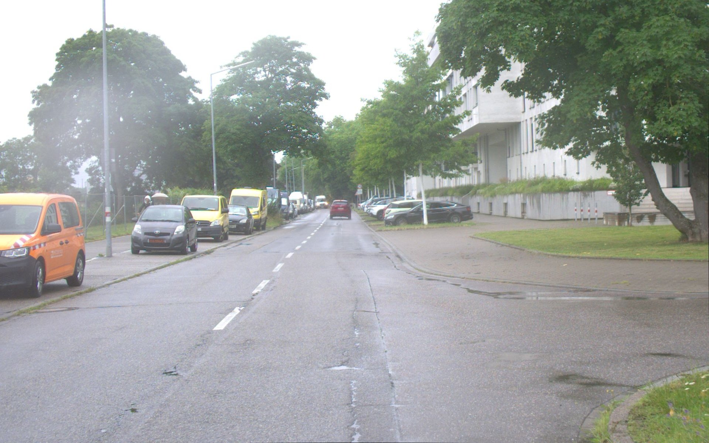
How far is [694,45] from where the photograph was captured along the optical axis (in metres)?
27.7

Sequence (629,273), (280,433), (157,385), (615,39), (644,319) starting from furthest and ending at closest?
1. (615,39)
2. (629,273)
3. (644,319)
4. (157,385)
5. (280,433)

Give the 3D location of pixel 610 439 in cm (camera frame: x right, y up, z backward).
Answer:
(163, -140, -799)

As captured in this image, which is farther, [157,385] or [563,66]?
[563,66]

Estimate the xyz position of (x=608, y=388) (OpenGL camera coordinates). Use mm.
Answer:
(2087, -1389, -10304)

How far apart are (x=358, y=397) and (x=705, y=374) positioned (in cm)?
286

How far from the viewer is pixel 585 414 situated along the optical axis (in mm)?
8866

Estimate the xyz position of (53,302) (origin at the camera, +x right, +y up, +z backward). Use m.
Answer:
(-4.77, -1.36, -20.20)

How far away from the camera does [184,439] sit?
822 cm

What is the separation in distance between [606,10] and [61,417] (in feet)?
70.8

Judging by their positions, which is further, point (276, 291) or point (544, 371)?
point (276, 291)

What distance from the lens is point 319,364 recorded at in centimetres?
1172

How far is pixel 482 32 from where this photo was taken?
28.4 meters

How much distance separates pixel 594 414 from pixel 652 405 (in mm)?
402

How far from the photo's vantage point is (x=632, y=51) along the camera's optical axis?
90.8 ft

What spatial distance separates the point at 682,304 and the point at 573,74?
43.8 feet

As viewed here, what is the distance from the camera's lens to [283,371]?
11.4 m

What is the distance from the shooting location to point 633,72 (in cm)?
2795

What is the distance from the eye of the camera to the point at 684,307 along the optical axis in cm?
1713

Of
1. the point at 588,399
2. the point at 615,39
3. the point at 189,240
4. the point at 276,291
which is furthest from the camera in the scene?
the point at 189,240

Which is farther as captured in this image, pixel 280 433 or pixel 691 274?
pixel 691 274

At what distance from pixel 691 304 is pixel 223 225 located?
33.6 metres

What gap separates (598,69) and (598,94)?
0.76 m
